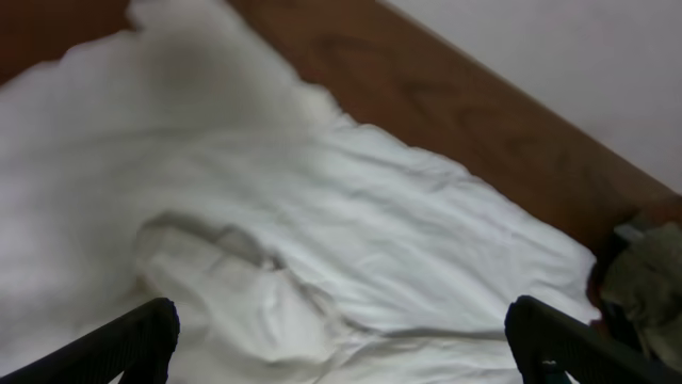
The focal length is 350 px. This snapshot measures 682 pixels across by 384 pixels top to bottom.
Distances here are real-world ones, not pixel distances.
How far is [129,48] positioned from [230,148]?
100 mm

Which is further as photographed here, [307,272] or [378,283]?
[378,283]

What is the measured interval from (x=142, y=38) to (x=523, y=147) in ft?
1.640

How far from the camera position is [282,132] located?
0.305 m

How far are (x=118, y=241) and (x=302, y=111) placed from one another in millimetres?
180

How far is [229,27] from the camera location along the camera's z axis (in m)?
0.297

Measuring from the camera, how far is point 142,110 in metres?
0.247

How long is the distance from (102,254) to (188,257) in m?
0.051

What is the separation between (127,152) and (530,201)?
1.634 feet

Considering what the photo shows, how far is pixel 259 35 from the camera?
31.1 centimetres

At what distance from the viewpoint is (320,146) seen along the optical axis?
0.323 metres

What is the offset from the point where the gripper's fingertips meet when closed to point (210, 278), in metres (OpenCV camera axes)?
(-0.096, 0.029, 0.155)

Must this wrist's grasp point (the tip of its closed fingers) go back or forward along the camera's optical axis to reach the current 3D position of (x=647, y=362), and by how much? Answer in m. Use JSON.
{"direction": "back", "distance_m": 0.035}

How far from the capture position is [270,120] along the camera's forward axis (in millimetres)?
301

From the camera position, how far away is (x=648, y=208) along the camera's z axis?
750mm

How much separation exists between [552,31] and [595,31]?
0.049 m

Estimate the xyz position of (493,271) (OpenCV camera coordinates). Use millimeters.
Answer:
(184, 96, 421)

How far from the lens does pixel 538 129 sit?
21.92 inches

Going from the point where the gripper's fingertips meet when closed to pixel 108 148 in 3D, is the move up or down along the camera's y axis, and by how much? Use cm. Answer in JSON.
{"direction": "up", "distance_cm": 6.4}

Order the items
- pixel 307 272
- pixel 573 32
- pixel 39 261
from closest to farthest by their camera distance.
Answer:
pixel 39 261 → pixel 307 272 → pixel 573 32

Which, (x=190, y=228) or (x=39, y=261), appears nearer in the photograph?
(x=39, y=261)

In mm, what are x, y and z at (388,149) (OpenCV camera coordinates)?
(48, -46, 368)

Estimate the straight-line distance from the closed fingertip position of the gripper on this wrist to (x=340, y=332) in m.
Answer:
0.219

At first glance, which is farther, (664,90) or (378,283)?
(664,90)

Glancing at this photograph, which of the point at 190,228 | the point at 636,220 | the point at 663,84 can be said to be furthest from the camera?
the point at 636,220

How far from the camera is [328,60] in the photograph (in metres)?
0.349

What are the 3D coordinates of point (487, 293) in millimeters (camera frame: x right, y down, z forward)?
(170, 119, 408)
